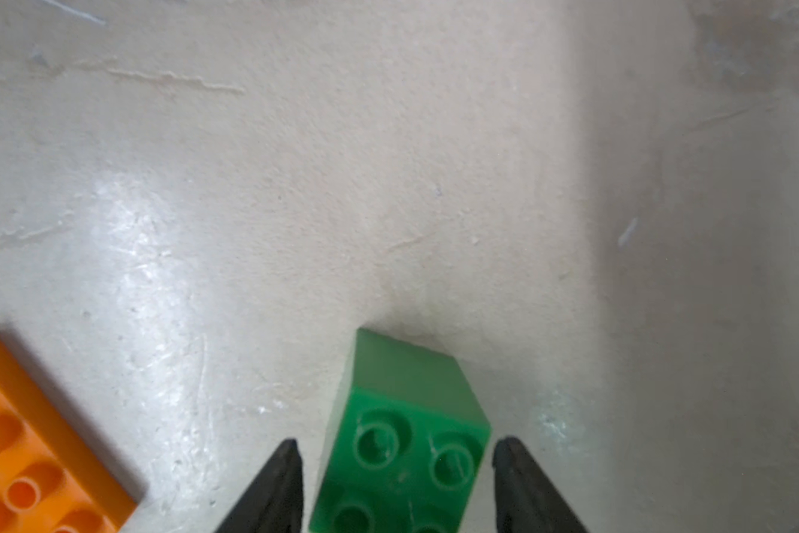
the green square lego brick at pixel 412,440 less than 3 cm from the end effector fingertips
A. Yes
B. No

A.

